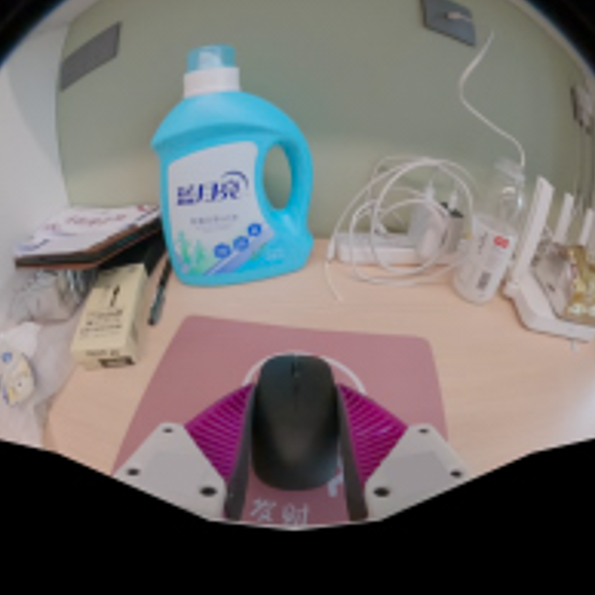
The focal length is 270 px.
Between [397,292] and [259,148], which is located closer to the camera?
[259,148]

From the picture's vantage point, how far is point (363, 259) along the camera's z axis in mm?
348

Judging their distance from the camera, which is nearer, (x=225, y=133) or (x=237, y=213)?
(x=225, y=133)

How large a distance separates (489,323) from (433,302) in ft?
0.268

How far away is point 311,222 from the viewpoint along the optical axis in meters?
0.397

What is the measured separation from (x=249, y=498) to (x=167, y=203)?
28.0cm

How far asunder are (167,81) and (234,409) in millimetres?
420

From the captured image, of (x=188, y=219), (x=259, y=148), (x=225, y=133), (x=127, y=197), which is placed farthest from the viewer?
(x=127, y=197)

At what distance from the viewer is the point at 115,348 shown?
203mm

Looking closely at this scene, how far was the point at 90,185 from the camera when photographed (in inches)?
14.21

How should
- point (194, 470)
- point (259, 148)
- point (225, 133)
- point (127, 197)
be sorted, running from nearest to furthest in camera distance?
point (194, 470)
point (225, 133)
point (259, 148)
point (127, 197)

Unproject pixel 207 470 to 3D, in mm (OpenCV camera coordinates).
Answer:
(-30, 58, 71)

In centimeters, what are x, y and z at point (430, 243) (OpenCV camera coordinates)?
(17.4, -6.9, 31.5)

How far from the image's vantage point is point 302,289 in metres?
0.316

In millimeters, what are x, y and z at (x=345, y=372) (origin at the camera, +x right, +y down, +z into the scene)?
(42, 66, 227)

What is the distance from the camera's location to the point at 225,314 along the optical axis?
0.283 m

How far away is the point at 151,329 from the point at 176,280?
8.9cm

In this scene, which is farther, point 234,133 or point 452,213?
point 452,213

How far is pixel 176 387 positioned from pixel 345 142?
0.350 metres

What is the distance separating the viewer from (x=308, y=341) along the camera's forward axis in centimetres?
25.5

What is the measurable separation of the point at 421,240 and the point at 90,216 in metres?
0.539

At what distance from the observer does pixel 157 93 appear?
26.5cm

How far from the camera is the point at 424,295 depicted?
308 mm
